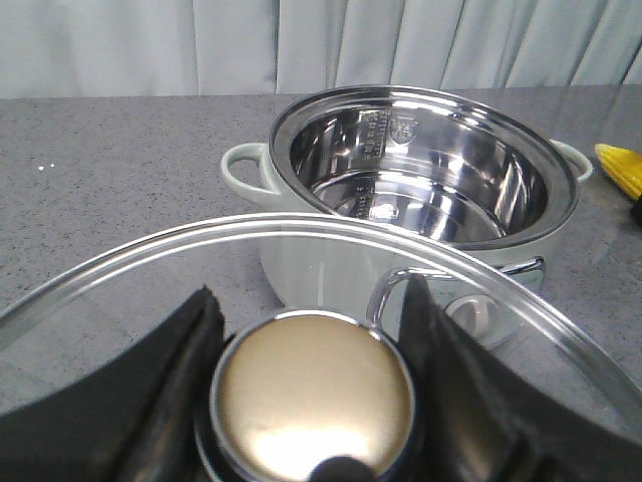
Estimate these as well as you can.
Find the difference in distance from the camera, the spot at (466, 59) versus the spot at (69, 247). Report lengths in centimeters. Roughly is fine. Just the number.
36
In this picture, how far from the camera is the spot at (54, 69) in centimeters? Roughly is fine. Just the number.
65
Which of these is closer to the viewer: the spot at (6, 221) or the spot at (429, 408)?
spot at (429, 408)
